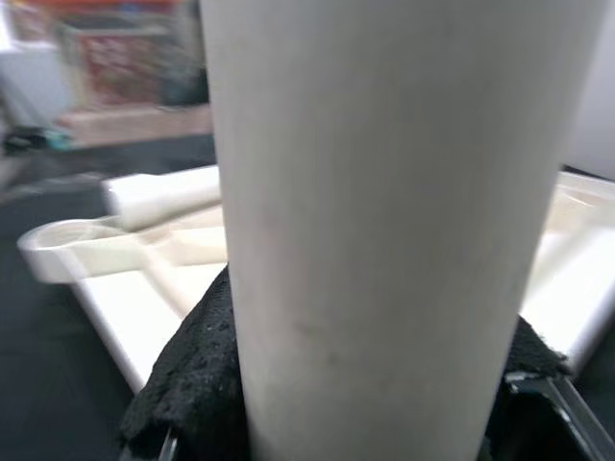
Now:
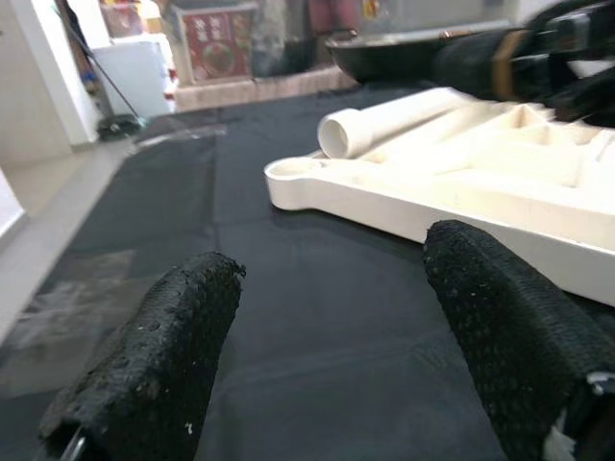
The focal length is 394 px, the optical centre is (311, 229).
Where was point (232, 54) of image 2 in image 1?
[136, 79]
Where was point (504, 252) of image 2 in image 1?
on the gripper
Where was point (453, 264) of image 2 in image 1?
on the gripper
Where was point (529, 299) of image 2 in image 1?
on the gripper
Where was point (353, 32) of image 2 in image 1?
hidden
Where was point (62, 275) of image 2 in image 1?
out of view
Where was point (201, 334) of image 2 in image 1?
on the gripper
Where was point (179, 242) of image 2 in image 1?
out of view
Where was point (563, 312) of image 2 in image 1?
on the gripper
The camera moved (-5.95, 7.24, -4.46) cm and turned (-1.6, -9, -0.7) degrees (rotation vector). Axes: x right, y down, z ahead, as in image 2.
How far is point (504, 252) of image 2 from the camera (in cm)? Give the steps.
Same point in image 1: it moves with the camera, so can't triangulate
Estimated depth: about 8.0 cm
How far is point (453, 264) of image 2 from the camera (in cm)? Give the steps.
Same point in image 1: it moves with the camera, so can't triangulate
Estimated depth: about 8.9 cm
